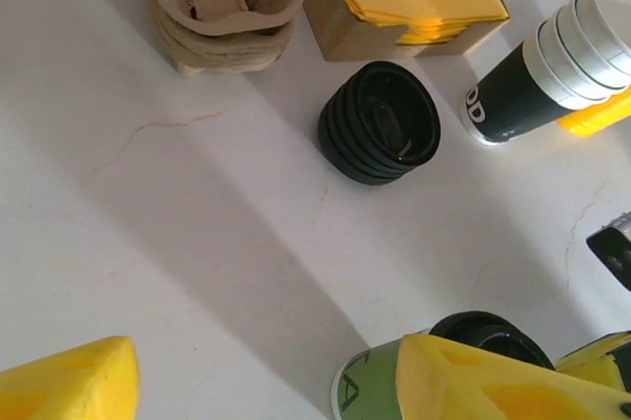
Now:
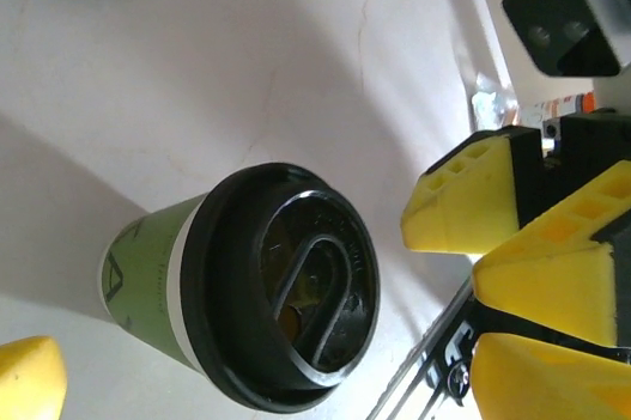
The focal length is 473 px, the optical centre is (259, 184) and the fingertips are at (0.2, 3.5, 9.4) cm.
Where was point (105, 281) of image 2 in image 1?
[341, 394]
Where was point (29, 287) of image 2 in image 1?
[289, 373]
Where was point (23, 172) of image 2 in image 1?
[302, 295]
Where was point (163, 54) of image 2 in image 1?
[401, 240]
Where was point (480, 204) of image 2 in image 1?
out of view
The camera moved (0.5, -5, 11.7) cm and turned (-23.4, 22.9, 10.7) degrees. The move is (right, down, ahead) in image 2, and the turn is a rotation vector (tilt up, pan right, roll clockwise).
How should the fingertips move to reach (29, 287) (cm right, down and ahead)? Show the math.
In image 1: (289, 373)
Lens distortion: small
Without the rotation = (289, 373) rotated by (23.4, -22.9, -10.7) degrees = (114, 182)
Parallax in y = 182 − 287 = -105 px
Pixels from centre = 182 − 184 = -2 px
Depth = (focal length × move down − pixels from centre × move ahead) / parallax = (473 × (-5) − (-2) × 11.7) / (-105) = (-2365 − (-23.4)) / (-105) = -2341.6 / (-105) = 22.3 cm
Right of the camera ≈ -11.0 cm
Down from the camera ≈ 4.9 cm
Offset = (right, down, depth) − fingertips = (-11.0, 4.9, 22.3) − (0.2, 3.5, 9.4) = (-11.2, 1.4, 12.9) cm
Is that point where the fingertips would close? no
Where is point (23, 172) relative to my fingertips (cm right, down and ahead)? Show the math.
In image 1: (302, 295)
Lens distortion: small
Without the rotation = (302, 295) rotated by (23.4, -22.9, -10.7) degrees = (109, 106)
Parallax in x = 109 − 23 = 86 px
Pixels from centre = 109 − 259 = -150 px
Depth = (focal length × move right − pixels from centre × move ahead) / parallax = (473 × 0.5 − (-150) × 11.7) / 86 = (236.5 − (-1755)) / 86 = 1991.5 / 86 = 23.2 cm
Right of the camera = (x − centre x) × depth / focal length = (23 − 259) × 23.2 / 473 = -11.6 cm
Down from the camera = (y − centre y) × depth / focal length = (172 − 184) × 23.2 / 473 = -0.6 cm
Offset = (right, down, depth) − fingertips = (-11.6, -0.6, 23.2) − (0.2, 3.5, 9.4) = (-11.8, -4.1, 13.8) cm
Is that point where the fingertips would close? no
